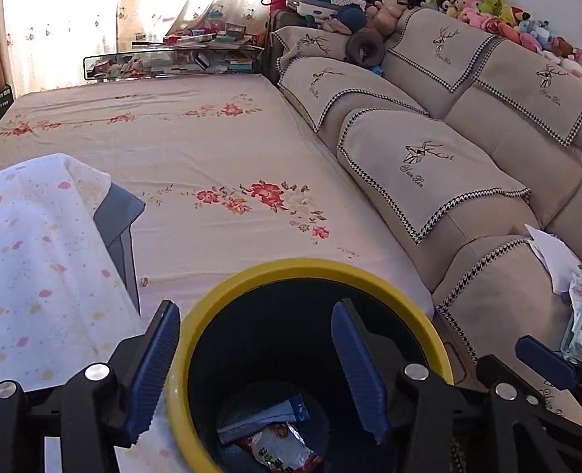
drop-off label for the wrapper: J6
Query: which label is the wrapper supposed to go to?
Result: the wrapper should go to J6.
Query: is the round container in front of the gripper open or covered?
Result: it's open at the top.
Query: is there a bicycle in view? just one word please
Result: no
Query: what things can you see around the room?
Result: there's a beige sofa, stuffed toys, a dark bin with a yellow rim, a spotted white cloth and a low glass table.
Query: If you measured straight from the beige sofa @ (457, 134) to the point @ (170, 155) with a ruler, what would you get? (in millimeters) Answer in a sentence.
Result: The direct distance between the beige sofa @ (457, 134) and the point @ (170, 155) works out to 1189 mm.
